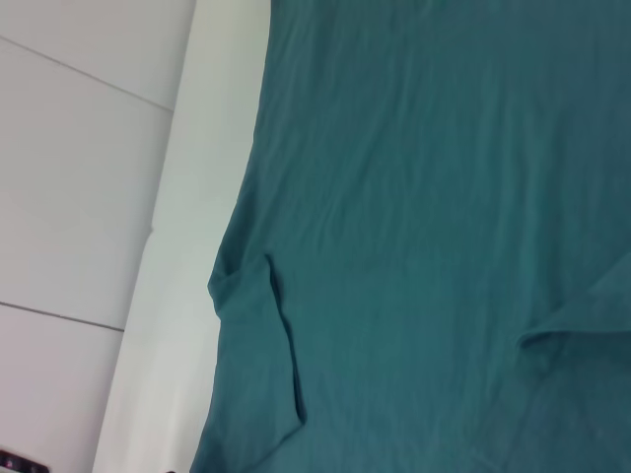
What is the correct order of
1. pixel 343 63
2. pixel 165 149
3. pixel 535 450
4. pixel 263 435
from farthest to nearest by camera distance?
pixel 165 149, pixel 343 63, pixel 263 435, pixel 535 450

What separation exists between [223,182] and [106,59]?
1.279ft

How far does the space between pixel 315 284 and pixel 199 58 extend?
61.4 centimetres

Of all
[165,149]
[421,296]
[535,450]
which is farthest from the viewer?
[165,149]

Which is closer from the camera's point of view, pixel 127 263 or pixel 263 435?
pixel 263 435

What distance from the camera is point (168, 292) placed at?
796mm

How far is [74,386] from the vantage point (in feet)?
2.899

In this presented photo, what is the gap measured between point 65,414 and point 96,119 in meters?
0.449

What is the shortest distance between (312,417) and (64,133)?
2.210 ft

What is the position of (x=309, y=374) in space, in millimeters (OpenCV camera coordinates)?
(-10, 108, 475)

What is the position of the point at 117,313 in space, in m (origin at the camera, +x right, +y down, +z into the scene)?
(-0.317, 0.116, 0.934)

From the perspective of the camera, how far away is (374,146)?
19.33 inches

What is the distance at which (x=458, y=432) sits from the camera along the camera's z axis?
1.112ft

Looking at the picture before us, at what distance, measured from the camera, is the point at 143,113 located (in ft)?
3.263

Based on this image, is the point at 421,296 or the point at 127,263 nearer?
the point at 421,296

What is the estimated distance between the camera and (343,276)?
1.558 ft

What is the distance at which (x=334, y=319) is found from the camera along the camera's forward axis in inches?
18.43

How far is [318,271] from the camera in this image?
0.506 metres

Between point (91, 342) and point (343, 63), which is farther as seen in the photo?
point (91, 342)

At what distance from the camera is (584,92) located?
1.099 feet

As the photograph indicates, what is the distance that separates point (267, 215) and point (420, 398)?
0.295 meters

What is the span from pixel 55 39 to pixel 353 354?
0.767 meters

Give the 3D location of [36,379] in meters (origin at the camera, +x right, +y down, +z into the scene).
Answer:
(-0.404, 0.200, 0.857)
